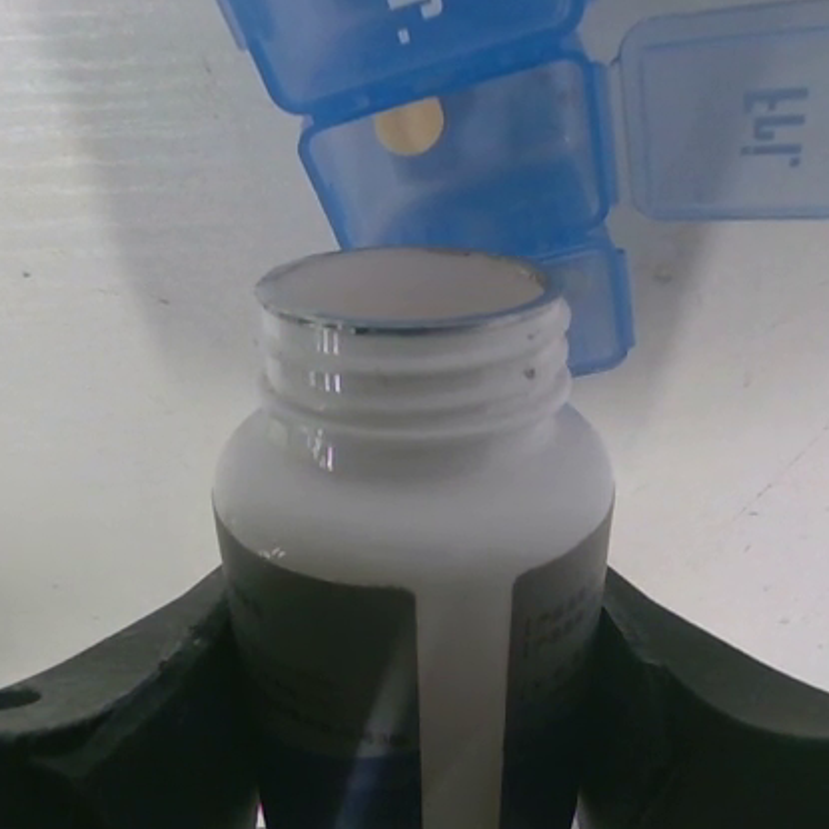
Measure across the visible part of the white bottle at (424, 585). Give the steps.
Actual span ≈ 4.6 cm
Opposite edges: (226, 585), (604, 585)
Span in pixels = 604 - 226 = 378 px
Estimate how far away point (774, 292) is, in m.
0.147
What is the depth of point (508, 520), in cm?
8.2
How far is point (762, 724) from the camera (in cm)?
6.0
